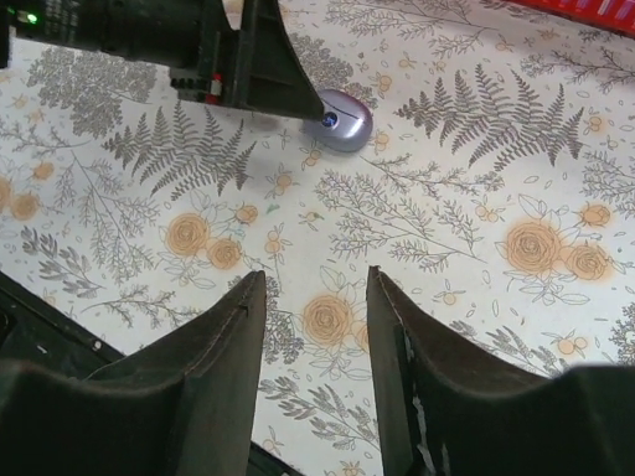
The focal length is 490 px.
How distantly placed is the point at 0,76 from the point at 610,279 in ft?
2.061

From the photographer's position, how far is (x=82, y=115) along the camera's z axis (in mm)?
491

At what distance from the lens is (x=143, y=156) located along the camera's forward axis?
1.525ft

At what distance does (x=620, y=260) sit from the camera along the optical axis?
14.47 inches

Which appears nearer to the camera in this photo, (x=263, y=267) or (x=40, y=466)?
(x=40, y=466)

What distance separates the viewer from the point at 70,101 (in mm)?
500

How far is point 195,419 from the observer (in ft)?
0.225

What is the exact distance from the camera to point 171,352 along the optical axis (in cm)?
8.6

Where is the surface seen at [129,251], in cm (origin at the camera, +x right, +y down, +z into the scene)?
(-16.9, 1.2, 44.0)

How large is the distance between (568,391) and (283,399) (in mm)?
367

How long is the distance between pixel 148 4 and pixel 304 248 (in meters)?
0.215

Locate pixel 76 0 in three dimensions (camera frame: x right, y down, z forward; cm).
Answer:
(-13.6, -13.4, 26.9)

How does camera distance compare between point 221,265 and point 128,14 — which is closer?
point 128,14

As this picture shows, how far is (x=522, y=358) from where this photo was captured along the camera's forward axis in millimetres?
361

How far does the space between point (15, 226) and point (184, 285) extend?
0.623 ft

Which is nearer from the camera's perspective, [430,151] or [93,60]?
[430,151]

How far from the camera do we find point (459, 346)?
90 millimetres

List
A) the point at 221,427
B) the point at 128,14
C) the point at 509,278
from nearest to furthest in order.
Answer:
the point at 221,427
the point at 128,14
the point at 509,278

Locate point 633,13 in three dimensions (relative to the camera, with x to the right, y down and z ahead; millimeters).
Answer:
(258, -183, 385)

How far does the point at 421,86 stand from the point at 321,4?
0.139m

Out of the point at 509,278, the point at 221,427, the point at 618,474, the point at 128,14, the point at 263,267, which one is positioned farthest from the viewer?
the point at 263,267

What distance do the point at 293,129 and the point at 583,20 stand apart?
27.8 cm

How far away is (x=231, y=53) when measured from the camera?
30.5 cm
